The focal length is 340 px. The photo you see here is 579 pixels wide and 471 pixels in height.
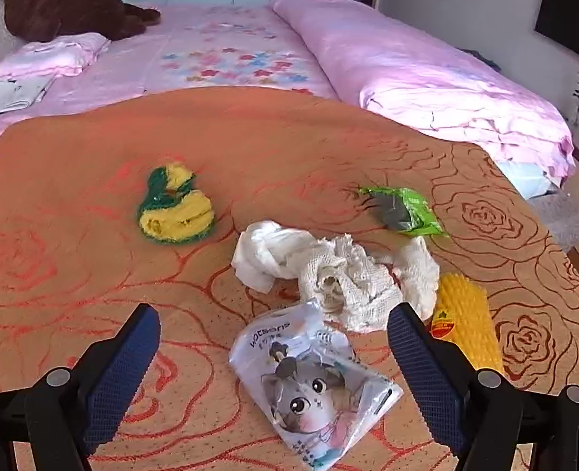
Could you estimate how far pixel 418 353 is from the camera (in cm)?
8.9

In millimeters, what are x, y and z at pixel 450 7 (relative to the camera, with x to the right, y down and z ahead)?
(1487, -2013, 2333)

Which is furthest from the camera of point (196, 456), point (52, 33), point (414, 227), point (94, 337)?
point (52, 33)

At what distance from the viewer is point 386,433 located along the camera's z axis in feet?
0.485

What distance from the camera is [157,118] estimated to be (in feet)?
1.087

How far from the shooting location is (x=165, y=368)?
0.511ft

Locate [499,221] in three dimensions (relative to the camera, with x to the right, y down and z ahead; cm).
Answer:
(20.7, -1.1, 29.3)

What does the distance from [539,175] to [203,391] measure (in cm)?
110.0

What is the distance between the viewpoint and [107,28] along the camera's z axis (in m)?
1.024

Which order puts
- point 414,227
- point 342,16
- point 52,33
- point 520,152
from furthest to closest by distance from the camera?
point 342,16
point 52,33
point 520,152
point 414,227

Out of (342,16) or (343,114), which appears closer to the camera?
(343,114)

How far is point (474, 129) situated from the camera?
708mm

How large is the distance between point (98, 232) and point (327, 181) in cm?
18.7

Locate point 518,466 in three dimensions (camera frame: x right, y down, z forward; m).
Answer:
(0.134, 0.134, 0.130)

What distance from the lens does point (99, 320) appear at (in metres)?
0.165

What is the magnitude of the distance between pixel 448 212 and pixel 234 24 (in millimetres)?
1485

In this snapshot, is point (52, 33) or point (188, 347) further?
point (52, 33)

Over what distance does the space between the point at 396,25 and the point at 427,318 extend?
4.936ft

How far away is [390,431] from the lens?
0.149 meters

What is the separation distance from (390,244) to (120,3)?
1.563 m

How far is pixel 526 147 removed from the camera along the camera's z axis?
2.559ft

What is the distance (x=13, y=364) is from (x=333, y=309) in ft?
0.572

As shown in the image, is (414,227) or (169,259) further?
(414,227)
